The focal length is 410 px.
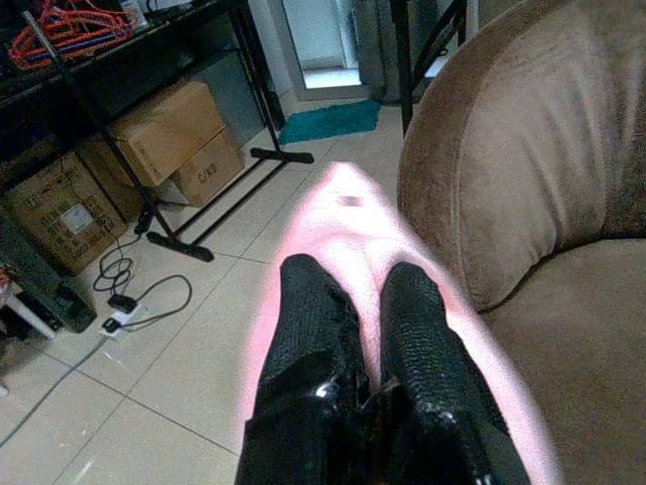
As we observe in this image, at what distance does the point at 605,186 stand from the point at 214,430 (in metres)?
0.923

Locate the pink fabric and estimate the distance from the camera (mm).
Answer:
(343,217), 119 mm

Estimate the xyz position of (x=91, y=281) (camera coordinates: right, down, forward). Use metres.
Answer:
(-0.865, 0.159, 1.511)

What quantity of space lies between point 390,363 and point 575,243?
2.169 feet

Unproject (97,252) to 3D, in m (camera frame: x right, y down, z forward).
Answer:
(-0.898, 0.054, 1.609)

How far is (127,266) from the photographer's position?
152.0 centimetres

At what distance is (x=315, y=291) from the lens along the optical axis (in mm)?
74

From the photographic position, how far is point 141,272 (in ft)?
4.837

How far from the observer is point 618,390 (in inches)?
17.40

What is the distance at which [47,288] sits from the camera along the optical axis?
1245 millimetres

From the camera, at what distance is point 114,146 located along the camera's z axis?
1.270m

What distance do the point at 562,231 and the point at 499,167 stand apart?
173mm

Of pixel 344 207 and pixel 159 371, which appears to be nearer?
pixel 344 207

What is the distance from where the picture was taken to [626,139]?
21.41 inches

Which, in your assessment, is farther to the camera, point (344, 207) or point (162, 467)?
point (162, 467)

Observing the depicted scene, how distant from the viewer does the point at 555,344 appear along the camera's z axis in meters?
0.502

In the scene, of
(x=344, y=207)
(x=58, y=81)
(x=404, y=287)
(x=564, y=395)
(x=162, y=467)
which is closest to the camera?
(x=404, y=287)

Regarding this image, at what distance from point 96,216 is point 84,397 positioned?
2.394ft
